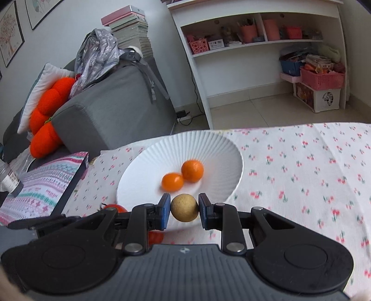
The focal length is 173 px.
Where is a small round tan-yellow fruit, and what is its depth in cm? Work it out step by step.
Location: (185, 208)
Edges: (184, 193), (184, 222)
Size in the image = 222 - 193 = 29 px
True size ~ 2.4 cm
Distance from the camera = focal length * true size / size in the image = 173 * 2.4 / 29 = 14.3 cm
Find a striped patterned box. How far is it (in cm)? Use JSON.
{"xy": [46, 176], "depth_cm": 39.1}
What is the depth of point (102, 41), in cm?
56.2
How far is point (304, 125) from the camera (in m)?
0.30
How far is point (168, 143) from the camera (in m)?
0.34
